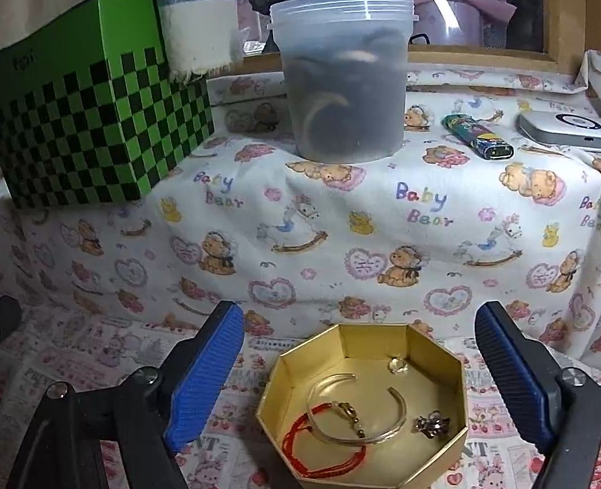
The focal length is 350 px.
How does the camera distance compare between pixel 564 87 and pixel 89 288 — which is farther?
pixel 89 288

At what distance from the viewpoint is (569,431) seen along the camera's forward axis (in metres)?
0.047

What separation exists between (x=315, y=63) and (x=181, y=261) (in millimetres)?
172

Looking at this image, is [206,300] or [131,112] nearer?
[131,112]

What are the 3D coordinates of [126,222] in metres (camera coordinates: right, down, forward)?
(-0.138, -0.014, 0.249)

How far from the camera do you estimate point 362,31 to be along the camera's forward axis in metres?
0.163

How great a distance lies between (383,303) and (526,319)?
123mm

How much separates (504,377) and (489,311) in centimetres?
2.5

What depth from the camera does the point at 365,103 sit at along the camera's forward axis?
18.9 cm

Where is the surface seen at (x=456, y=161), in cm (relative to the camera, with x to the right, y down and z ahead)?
(9.5, -5.1, 19.3)

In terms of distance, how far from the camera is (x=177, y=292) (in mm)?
283

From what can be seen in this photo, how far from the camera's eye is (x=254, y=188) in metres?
0.213

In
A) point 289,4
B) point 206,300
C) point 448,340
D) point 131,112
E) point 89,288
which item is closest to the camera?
point 289,4

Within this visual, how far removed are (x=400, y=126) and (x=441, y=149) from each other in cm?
3.1

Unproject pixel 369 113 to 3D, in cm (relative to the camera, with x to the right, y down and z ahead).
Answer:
(4.0, -7.8, 19.3)

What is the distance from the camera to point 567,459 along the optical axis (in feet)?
0.133

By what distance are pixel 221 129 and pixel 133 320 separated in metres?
0.205

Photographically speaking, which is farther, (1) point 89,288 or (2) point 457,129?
(1) point 89,288

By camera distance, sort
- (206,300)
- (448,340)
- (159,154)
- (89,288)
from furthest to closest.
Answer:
(89,288), (206,300), (448,340), (159,154)

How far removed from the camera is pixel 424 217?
195 mm

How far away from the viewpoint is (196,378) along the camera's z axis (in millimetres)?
84

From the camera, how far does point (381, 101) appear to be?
190 millimetres

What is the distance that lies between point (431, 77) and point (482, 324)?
229mm
